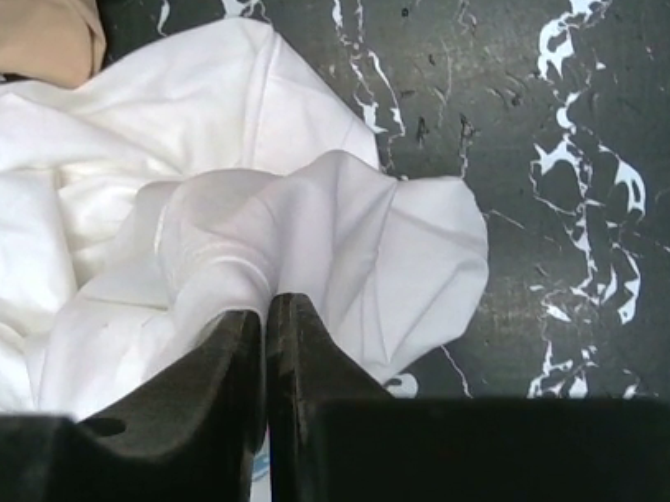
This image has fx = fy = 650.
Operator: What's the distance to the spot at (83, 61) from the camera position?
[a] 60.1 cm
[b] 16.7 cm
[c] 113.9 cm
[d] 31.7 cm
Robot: d
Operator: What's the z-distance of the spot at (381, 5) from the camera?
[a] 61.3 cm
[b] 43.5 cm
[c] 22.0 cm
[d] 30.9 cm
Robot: d
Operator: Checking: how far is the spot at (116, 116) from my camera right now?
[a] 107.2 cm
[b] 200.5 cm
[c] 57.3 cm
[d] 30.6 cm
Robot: d
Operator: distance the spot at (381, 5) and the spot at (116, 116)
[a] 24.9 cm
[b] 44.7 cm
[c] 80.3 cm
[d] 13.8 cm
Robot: d
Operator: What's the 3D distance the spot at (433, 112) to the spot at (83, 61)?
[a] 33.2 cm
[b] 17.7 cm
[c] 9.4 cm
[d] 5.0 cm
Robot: b
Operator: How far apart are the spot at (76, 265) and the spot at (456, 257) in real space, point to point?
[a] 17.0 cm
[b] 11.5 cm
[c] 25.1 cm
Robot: a
